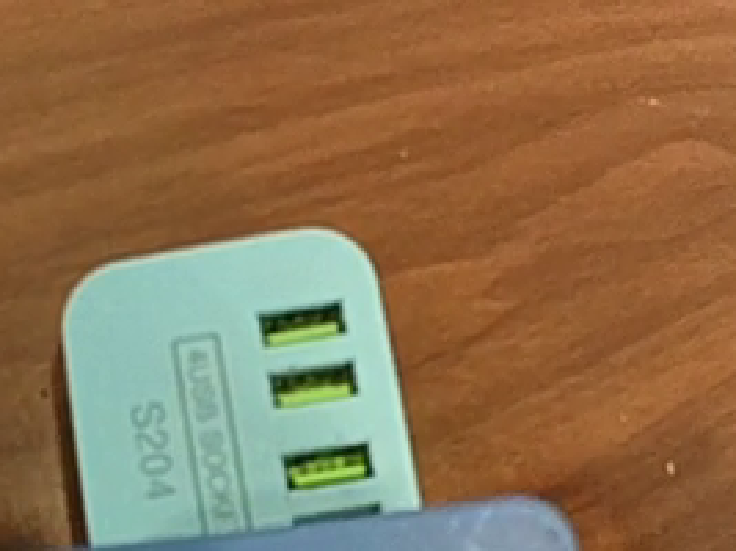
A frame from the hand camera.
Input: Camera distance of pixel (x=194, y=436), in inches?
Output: It's 5.1 in away.
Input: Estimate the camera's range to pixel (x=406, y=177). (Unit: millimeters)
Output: That's 197 mm.
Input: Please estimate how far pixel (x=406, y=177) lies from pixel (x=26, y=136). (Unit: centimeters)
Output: About 7.9 cm, straight-line.
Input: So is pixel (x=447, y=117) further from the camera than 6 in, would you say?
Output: yep
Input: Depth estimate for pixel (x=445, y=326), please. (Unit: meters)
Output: That's 0.187 m.
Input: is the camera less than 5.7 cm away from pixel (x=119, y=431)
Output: nope
